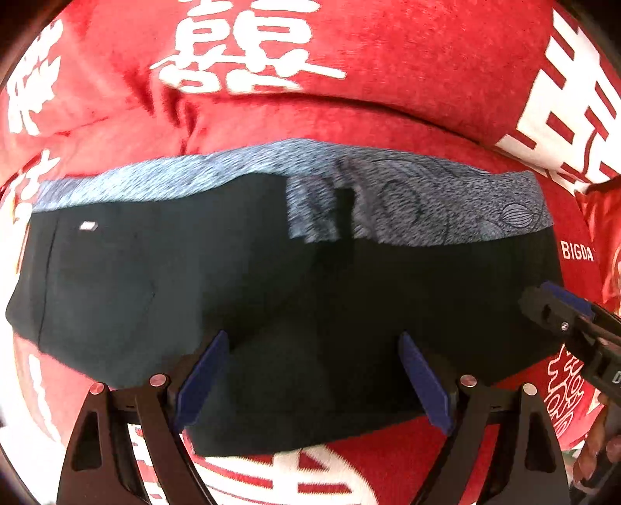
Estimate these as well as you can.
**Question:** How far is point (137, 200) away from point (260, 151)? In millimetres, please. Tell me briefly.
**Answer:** In the real scene, point (137, 200) and point (260, 151) are separated by 117 mm, point to point.

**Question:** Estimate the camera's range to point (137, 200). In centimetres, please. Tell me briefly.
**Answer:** Seen from the camera, point (137, 200) lies at a depth of 16.1 cm.

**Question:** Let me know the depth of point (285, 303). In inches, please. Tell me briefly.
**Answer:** In this image, the depth of point (285, 303) is roughly 5.2 in.

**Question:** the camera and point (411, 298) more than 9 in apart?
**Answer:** no

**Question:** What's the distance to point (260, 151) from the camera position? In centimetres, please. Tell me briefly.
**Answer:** In camera coordinates, point (260, 151) has a depth of 14.8 cm.

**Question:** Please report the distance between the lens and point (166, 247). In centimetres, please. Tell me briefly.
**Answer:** Seen from the camera, point (166, 247) lies at a depth of 15.5 cm.

